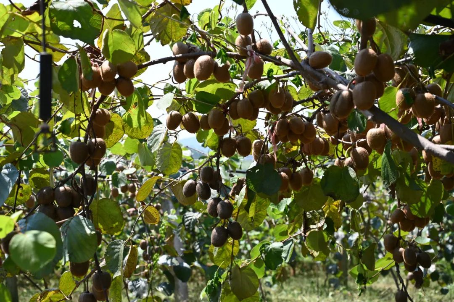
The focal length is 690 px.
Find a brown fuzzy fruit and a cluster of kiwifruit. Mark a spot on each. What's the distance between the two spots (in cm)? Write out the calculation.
Brown fuzzy fruit: pixel (365, 62), depth ≈ 143.2 cm
Cluster of kiwifruit: pixel (109, 79), depth ≈ 161.8 cm
Offset across the image ≈ 56.3 cm
Depth offset = 161.8 - 143.2 = 18.6 cm
Distance = √(offset across the image² + depth offset²) = √(56.3² + 18.6²) = 59.3 cm
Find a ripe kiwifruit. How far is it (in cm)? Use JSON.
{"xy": [364, 95], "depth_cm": 141.9}
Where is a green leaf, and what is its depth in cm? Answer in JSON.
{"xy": [79, 239], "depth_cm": 150.8}
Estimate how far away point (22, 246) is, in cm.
127.2
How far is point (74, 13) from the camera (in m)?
1.560
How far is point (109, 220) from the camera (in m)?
1.848
